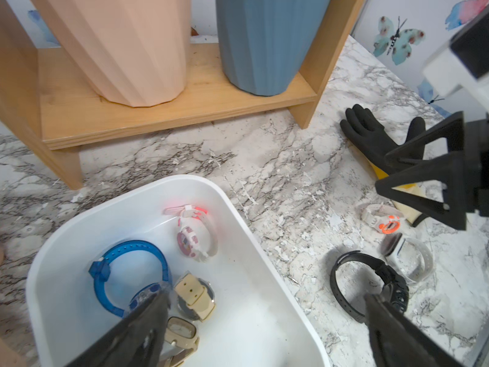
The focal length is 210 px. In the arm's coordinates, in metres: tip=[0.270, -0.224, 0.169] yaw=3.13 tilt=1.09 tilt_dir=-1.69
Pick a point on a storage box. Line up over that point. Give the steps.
Storage box: at (210, 188)
Going straight down, the gripper lands at: (233, 323)
Offset right in the image ≈ -0.041 m
Offset up in the image ≈ 0.115 m
Image right, in the arm's axes = (cos(yaw), sin(yaw)) = (cos(3.13), sin(3.13)) = (-1.000, 0.012)
Image up, in the arm's axes = (-sin(yaw), cos(yaw)) = (-0.012, -1.000)
Move = offset right × image right + offset up × image up = -0.041 × (-1.000, 0.012) + 0.115 × (-0.012, -1.000) = (0.040, -0.115) m
New position = tip + move = (0.270, -0.224) + (0.040, -0.115) = (0.310, -0.339) m
Distance to move = √(0.040² + (-0.115)²) = 0.122 m
Lined up before moving (within 0.02 m)? 0.122 ≥ 0.02, so no
